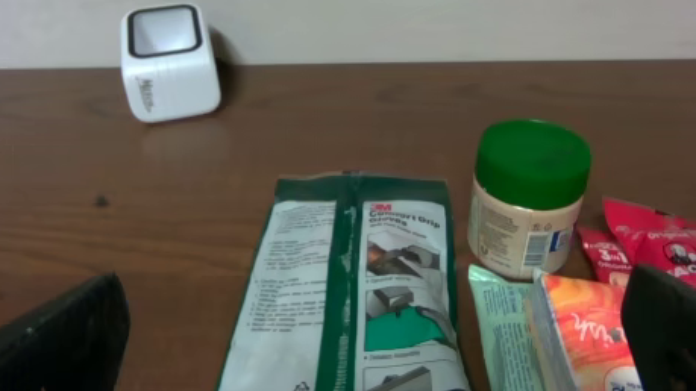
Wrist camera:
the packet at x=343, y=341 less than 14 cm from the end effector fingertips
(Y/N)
N
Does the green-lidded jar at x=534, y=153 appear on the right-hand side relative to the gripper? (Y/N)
Y
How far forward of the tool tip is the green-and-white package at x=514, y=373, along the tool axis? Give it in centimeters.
9.5 cm ahead.
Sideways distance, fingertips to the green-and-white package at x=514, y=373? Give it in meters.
It comes to 0.070 m to the right.
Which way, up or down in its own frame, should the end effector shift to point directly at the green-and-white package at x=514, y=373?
It's down.
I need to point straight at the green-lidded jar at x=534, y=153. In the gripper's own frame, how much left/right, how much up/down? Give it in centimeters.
You'd move 9.7 cm to the right and 5.9 cm down.
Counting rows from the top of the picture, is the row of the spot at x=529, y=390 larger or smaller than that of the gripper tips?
The row number is larger for the spot at x=529, y=390.
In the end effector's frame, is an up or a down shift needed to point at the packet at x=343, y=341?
For pointing at the packet at x=343, y=341, the required vertical shift in the gripper frame is down.
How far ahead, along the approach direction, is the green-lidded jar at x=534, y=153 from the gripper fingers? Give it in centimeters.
Estimated 18.7 cm.
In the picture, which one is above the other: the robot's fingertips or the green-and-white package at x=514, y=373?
In the picture, the robot's fingertips are above the green-and-white package at x=514, y=373.
